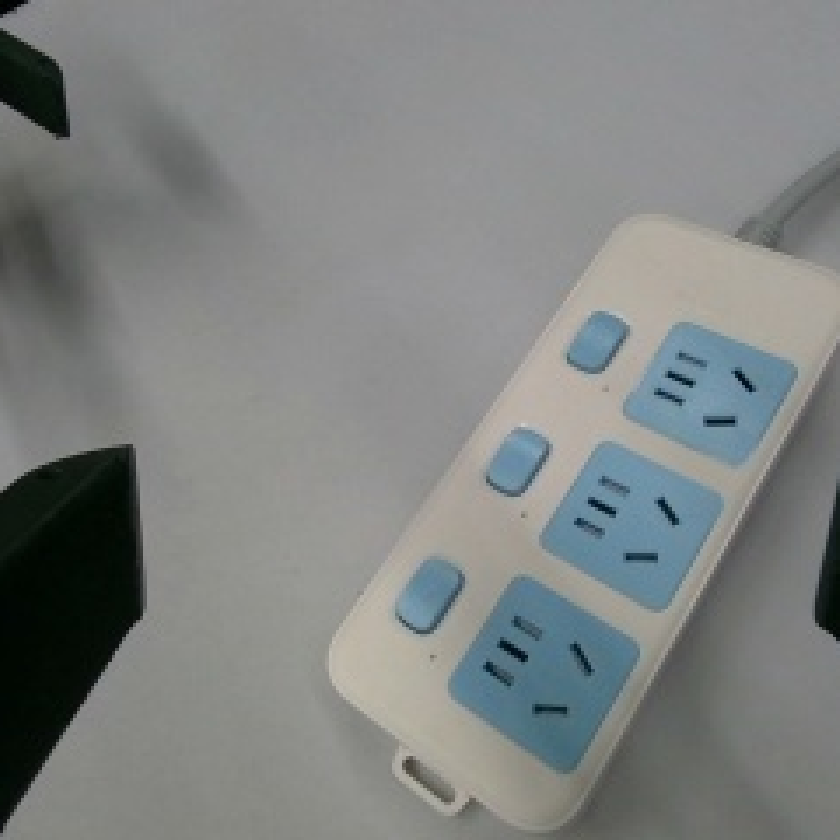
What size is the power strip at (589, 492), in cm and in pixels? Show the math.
True span ≈ 17.4 cm
Opposite edges: (418, 792), (734, 239)
Span in the image = √((734 - 418)² + (792 - 239)²) = 637 px
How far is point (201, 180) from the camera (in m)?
0.329
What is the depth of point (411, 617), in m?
0.188
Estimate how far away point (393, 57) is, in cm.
33.6
